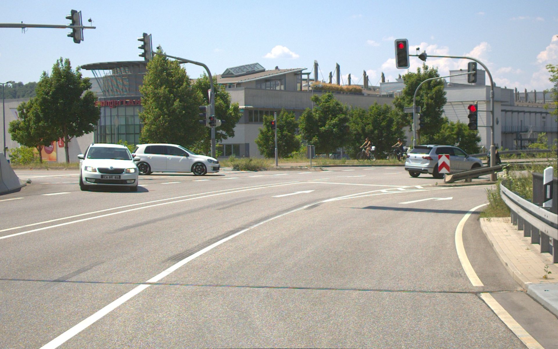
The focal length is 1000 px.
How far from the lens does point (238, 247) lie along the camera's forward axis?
51.9ft

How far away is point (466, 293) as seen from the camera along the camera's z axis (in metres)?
11.3

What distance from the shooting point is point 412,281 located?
12094 mm

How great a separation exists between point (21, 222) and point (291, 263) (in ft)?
25.6

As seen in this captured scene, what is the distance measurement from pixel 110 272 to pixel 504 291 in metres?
4.81

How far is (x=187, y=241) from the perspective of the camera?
54.9 feet

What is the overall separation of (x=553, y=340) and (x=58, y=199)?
19852 mm

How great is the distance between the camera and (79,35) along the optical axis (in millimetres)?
41823

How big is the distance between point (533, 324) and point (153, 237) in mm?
9141

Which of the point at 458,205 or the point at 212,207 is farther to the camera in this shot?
the point at 458,205

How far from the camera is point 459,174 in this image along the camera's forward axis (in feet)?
139

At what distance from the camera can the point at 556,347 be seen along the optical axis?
8.08m

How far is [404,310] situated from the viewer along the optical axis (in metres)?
9.89

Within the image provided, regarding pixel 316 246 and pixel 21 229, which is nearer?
pixel 316 246

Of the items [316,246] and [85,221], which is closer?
[316,246]

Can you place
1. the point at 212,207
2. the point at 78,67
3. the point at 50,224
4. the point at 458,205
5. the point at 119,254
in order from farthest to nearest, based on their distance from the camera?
1. the point at 78,67
2. the point at 458,205
3. the point at 212,207
4. the point at 50,224
5. the point at 119,254

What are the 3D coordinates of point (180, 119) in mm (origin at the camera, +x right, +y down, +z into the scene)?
(-6992, -3662, 71762)

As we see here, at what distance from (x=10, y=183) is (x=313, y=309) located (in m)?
21.1

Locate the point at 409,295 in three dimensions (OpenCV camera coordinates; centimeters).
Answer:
(147, 137, 1105)

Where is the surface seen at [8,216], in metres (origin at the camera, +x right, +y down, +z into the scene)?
(-5.66, 0.94, 20.96)

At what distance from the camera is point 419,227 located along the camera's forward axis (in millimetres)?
20639

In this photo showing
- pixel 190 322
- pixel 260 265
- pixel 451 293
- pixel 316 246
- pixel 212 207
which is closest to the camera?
pixel 190 322

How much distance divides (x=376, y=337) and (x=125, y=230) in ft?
34.5
